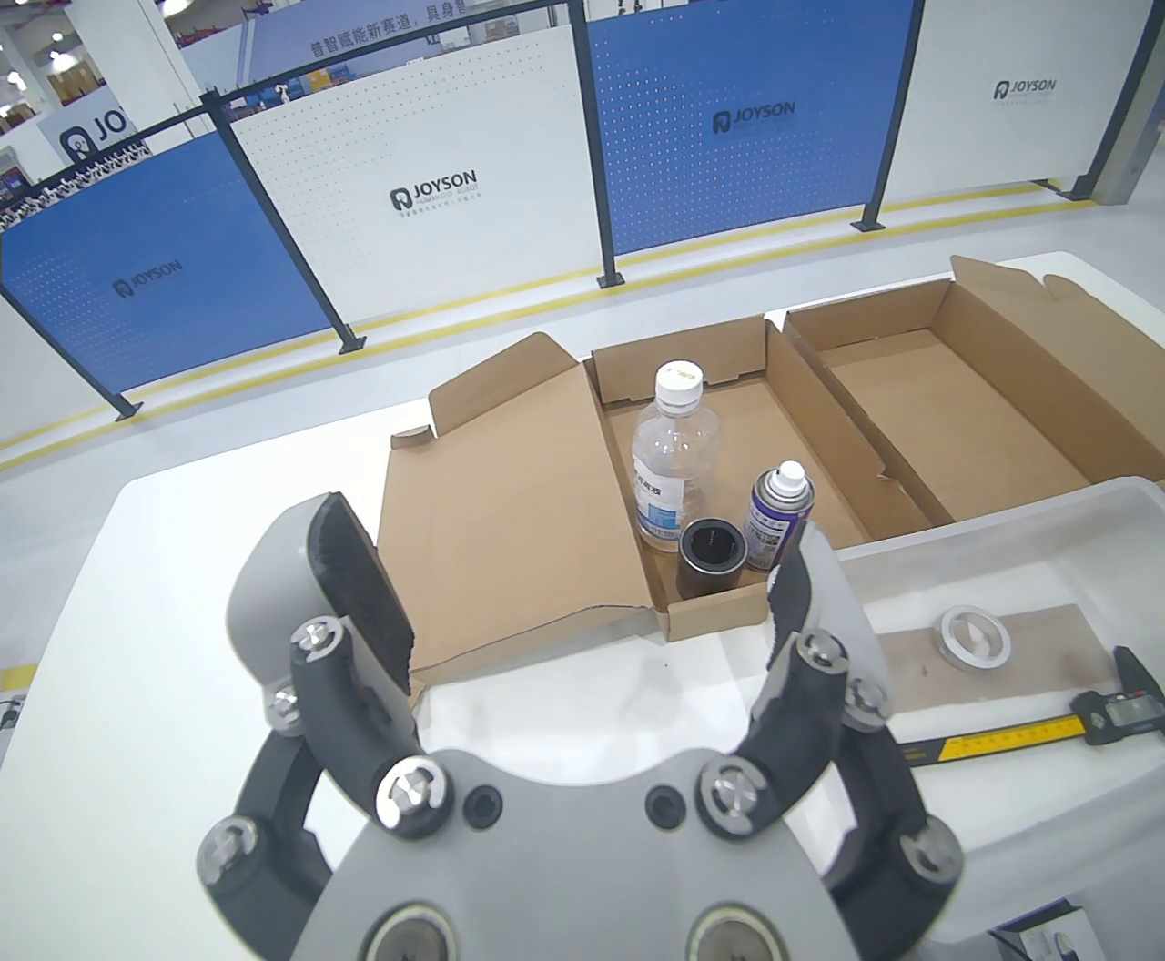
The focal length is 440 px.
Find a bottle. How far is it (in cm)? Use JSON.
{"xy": [671, 455], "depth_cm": 30.5}
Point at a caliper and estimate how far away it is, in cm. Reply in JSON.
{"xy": [1029, 733], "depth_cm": 27.1}
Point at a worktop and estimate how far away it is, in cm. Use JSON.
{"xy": [183, 592], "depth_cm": 48.1}
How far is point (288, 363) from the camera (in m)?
2.380
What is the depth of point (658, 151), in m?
1.947
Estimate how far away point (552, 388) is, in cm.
49.5
